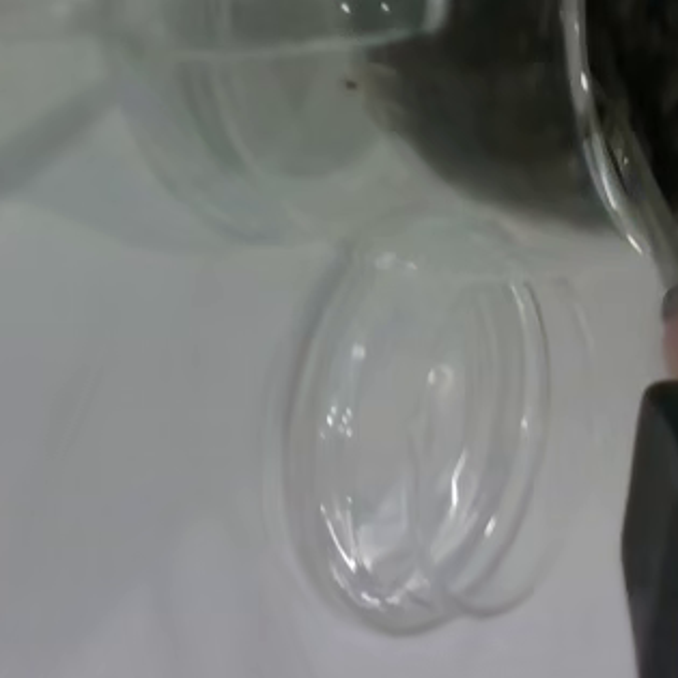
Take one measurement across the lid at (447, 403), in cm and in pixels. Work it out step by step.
True span ≈ 8.0 cm
Edges: (398, 628), (475, 277)
Span in pixels = √((475 − 398)² + (628 − 277)²) = 359 px
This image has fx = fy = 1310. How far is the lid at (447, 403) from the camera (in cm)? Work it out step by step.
Distance = focal length × true span ÷ span in pixels = 1310 × 8.0 ÷ 359 = 29.2 cm
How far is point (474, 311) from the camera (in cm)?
30.8
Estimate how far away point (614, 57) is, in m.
0.203
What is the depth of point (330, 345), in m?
0.267
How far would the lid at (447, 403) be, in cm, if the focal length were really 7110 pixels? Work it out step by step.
Distance = focal length × true span ÷ span in pixels = 7110 × 8.0 ÷ 359 = 158.4 cm
